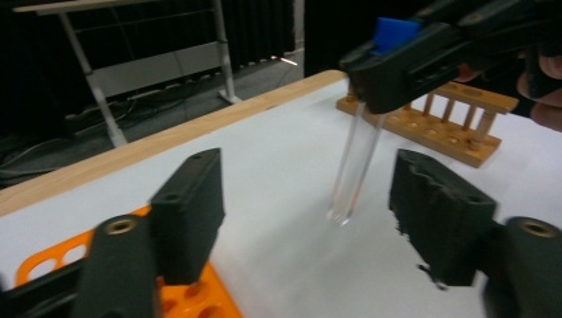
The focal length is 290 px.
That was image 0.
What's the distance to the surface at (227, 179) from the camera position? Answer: 0.37 m.
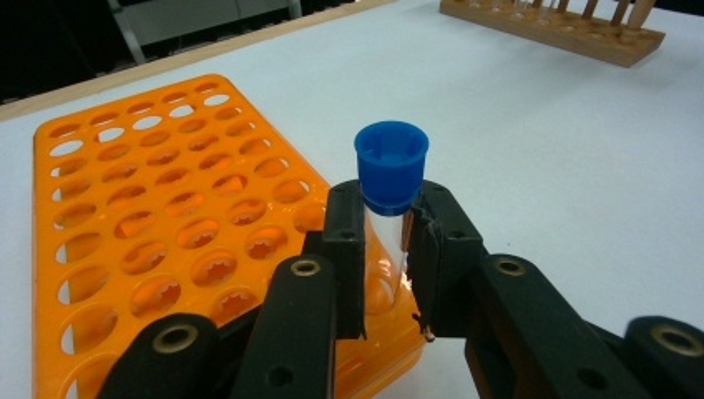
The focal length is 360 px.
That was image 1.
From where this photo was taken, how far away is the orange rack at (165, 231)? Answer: 0.16 m.
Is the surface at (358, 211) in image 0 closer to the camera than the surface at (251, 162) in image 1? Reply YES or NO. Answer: NO.
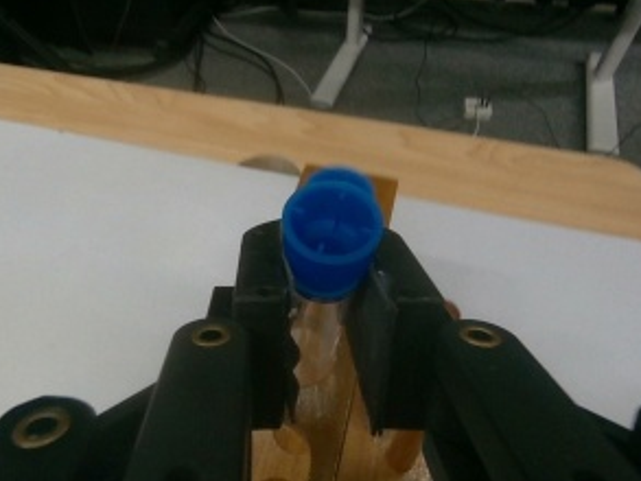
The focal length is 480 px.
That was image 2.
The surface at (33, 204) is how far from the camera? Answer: 0.28 m.
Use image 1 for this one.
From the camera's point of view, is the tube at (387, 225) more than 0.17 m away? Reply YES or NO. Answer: NO.
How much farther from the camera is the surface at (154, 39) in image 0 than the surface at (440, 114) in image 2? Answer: 0.42 m.
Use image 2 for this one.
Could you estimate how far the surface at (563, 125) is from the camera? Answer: 1.39 m.
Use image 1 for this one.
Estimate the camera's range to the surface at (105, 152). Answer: 0.21 m.
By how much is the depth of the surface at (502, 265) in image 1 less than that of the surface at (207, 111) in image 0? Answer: 1.81 m.
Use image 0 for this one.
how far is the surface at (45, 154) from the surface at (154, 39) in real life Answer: 0.93 m.
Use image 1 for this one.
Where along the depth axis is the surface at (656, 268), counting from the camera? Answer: 0.19 m.
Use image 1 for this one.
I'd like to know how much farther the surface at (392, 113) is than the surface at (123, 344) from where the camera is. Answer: 0.19 m.
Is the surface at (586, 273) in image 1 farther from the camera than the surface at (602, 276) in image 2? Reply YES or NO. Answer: NO.
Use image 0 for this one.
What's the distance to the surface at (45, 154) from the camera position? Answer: 1.57 m.
